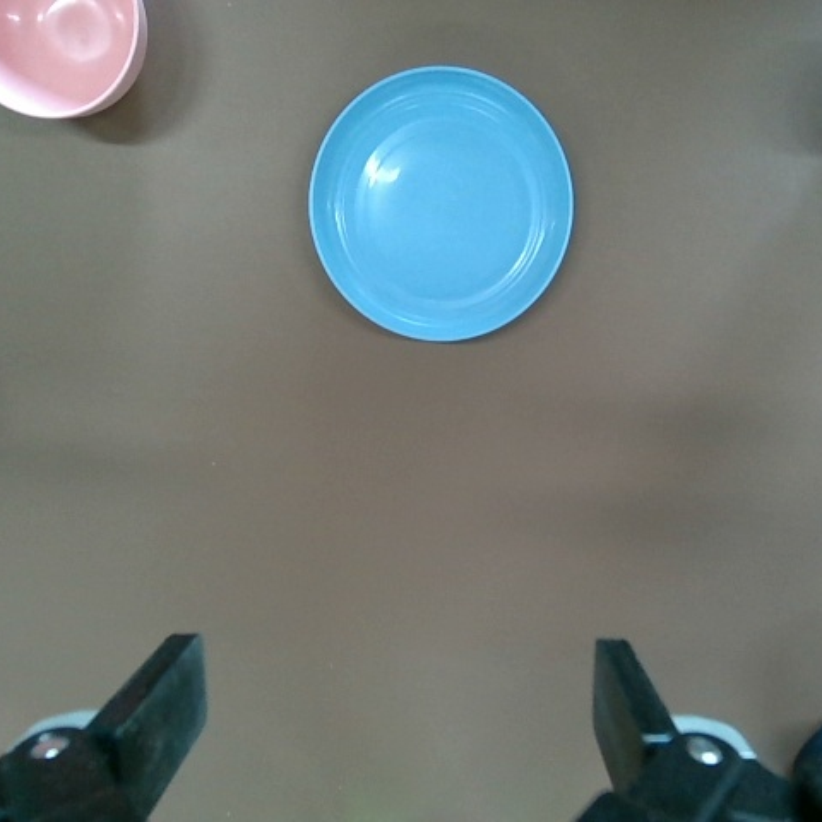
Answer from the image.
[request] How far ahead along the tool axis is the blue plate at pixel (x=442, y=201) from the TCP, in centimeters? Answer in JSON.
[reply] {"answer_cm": 38}
